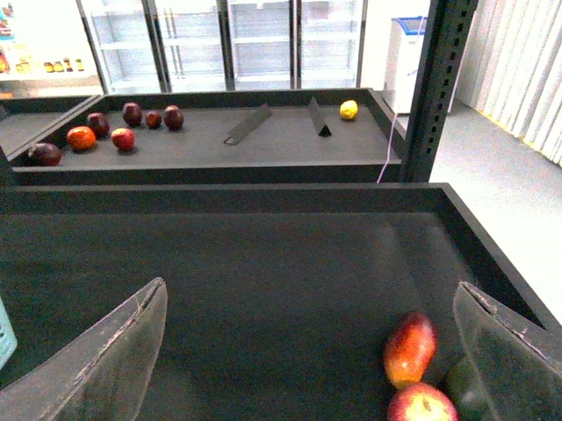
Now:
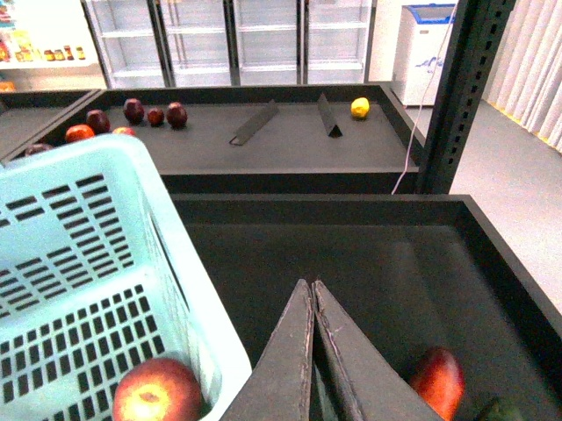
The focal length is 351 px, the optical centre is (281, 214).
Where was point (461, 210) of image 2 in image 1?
[440, 197]
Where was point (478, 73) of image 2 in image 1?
[448, 67]
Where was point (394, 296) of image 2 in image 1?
[377, 273]
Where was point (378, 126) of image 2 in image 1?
[365, 126]
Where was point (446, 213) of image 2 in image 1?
[426, 200]
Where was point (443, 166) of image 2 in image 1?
[422, 155]
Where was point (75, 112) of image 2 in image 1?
[76, 115]
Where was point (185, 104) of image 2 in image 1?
[182, 109]
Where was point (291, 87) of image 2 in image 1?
[283, 91]
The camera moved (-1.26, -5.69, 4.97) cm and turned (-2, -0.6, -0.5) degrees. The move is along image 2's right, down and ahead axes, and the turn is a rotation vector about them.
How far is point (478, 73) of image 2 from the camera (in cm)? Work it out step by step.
Same point in image 1: (448, 67)
Lens distortion: small
With the camera's turn undone = (448, 67) rotated by (2, 0.6, 0.5) degrees = (457, 53)
Shift in x = 457 − 478 = -21 px
Pixels from centre = 457 − 281 = 176 px
Depth = (focal length × move right − pixels from centre × move ahead) / shift = (351 × (-1.26) − 176 × 4.97) / (-21) = (-442.26 − 874.72) / (-21) = -1316.98 / (-21) = 62.7 cm
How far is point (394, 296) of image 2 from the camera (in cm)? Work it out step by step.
Same point in image 1: (377, 273)
Lens distortion: small
With the camera's turn undone = (377, 273) rotated by (2, 0.6, 0.5) degrees = (380, 261)
Shift in y = 261 − 296 = -35 px
Pixels from centre = 261 − 214 = 47 px
Depth = (focal length × move down − pixels from centre × move ahead) / shift = (351 × (-5.69) − 47 × 4.97) / (-35) = (-1997.19 − 233.59) / (-35) = -2230.78 / (-35) = 63.7 cm
